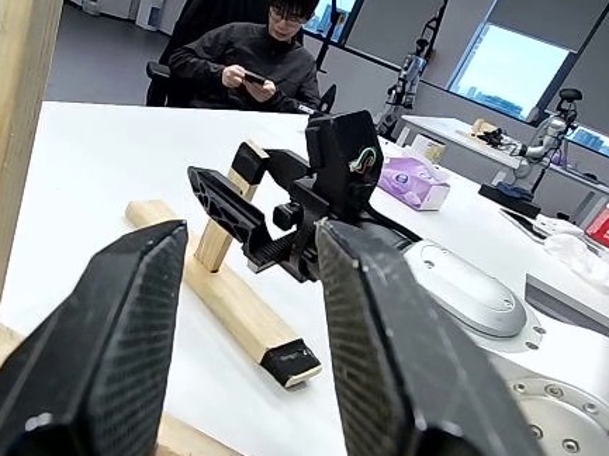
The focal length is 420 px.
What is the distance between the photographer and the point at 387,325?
0.065 metres

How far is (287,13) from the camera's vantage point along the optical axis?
4.952ft

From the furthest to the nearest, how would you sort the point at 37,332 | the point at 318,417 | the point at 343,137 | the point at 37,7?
the point at 318,417, the point at 343,137, the point at 37,7, the point at 37,332

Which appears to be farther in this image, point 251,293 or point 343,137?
point 251,293

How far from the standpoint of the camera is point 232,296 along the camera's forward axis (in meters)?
0.355

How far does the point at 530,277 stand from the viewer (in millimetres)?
801

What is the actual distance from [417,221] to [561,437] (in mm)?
644

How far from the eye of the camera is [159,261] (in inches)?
3.00

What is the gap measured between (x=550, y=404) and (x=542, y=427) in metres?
0.010

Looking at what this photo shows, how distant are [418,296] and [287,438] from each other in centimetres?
24.8

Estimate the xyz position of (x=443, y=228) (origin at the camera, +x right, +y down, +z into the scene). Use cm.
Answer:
(26.2, 0.0, 84.3)

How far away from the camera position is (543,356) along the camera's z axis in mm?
198

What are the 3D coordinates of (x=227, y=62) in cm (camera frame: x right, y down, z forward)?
(-29.9, -63.9, 160.0)

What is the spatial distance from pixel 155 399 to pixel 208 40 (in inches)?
67.84

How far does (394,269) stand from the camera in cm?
7.4

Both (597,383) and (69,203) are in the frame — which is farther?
(69,203)

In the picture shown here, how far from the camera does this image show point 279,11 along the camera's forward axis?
1.517 meters

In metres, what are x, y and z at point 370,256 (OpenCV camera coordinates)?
(0.011, 0.005, 0.075)

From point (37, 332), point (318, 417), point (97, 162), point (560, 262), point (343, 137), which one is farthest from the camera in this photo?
point (560, 262)

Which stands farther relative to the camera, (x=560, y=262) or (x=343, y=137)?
(x=560, y=262)

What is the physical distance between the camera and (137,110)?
2.270 feet

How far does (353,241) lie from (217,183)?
0.221 m

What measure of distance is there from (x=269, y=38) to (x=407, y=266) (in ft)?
5.657
